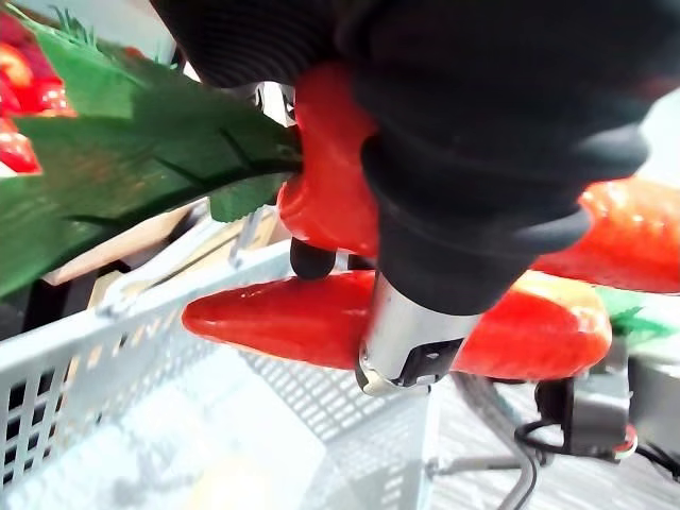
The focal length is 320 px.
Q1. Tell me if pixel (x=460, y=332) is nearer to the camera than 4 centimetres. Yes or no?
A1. No.

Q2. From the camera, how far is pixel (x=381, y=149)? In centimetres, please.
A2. Approx. 6.7 centimetres.

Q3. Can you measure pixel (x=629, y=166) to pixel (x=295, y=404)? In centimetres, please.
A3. Approx. 45.5 centimetres.

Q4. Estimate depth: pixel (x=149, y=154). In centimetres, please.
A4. Approx. 7.7 centimetres.

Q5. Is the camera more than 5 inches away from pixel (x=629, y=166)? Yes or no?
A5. No.

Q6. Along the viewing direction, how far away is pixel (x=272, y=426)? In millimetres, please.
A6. Approx. 416 millimetres.

